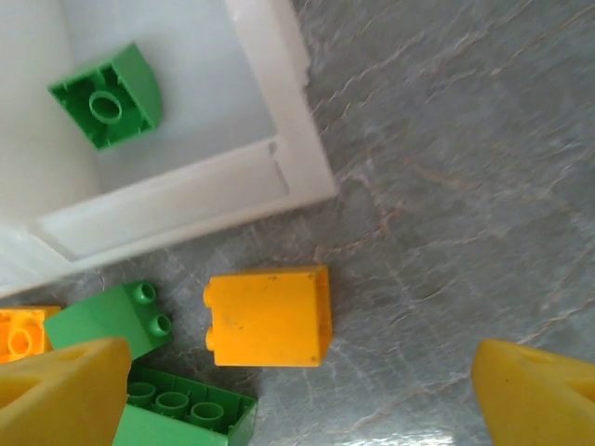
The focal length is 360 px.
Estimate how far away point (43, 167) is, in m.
0.141
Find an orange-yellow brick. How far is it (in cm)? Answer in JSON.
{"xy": [270, 316], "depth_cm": 12.5}
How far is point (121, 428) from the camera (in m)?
0.136
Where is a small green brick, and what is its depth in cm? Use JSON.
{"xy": [107, 321], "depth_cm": 14.9}
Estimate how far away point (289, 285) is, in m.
0.124
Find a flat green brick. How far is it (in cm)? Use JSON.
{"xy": [181, 409], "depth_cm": 14.2}
